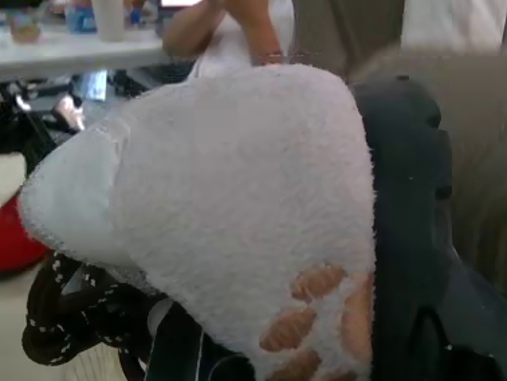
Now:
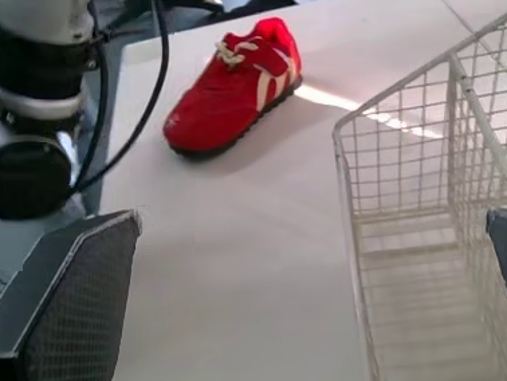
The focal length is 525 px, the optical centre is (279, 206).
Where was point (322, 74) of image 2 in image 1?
hidden
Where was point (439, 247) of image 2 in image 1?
hidden
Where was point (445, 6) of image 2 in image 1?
hidden
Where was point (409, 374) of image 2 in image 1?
out of view
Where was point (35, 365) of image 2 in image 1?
on the gripper
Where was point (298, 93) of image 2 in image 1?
hidden
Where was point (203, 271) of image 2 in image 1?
out of view
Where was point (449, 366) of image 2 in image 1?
out of view
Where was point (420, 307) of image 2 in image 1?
out of view
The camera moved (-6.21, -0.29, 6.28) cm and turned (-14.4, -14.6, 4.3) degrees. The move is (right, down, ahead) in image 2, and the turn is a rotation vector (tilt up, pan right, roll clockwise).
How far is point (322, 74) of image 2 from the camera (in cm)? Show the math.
Match in image 1: hidden, so can't triangulate
Depth ≈ 54.2 cm
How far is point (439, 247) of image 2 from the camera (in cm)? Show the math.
Match in image 1: hidden, so can't triangulate
Depth ≈ 35.5 cm
